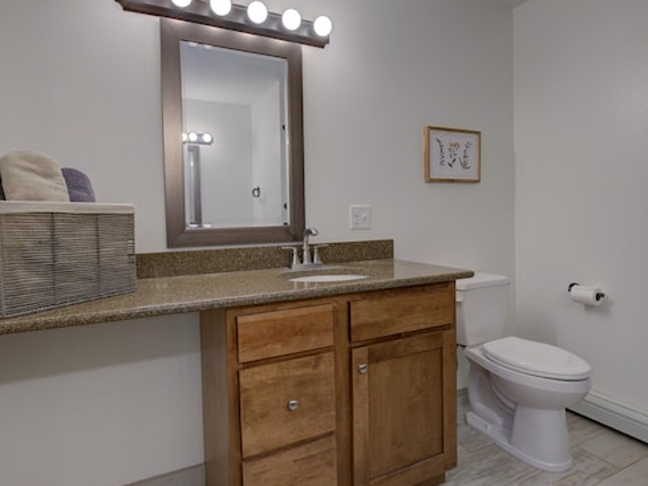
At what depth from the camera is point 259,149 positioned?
1.65 meters

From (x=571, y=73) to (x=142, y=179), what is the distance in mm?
2195

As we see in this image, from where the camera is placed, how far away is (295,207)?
1719 mm

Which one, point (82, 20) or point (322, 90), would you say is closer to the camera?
point (82, 20)

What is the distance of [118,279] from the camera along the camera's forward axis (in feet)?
3.80

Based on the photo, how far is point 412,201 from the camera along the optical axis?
6.66 ft

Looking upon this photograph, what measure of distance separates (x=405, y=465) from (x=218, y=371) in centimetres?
77

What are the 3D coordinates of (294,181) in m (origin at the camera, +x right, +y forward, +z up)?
(-0.13, 1.70, 0.27)

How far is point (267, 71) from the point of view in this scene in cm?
164

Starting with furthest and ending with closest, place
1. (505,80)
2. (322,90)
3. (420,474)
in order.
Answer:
1. (505,80)
2. (322,90)
3. (420,474)

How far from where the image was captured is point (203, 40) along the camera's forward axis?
1.50 m

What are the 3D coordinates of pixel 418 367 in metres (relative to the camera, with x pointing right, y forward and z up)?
(0.35, 1.43, -0.45)

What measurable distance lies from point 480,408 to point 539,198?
3.99 ft

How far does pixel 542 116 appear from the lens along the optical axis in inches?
87.2

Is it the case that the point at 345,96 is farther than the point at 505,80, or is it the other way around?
the point at 505,80

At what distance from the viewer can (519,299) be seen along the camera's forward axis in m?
2.41

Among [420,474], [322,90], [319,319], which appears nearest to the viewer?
[319,319]

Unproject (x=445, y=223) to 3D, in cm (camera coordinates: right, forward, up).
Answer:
(67, 214, 11)

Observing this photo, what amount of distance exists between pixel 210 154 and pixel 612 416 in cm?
224

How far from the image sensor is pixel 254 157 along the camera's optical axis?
1.65 metres

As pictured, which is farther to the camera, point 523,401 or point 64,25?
point 523,401

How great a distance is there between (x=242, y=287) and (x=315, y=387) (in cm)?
39

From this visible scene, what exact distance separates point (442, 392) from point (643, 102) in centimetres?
162
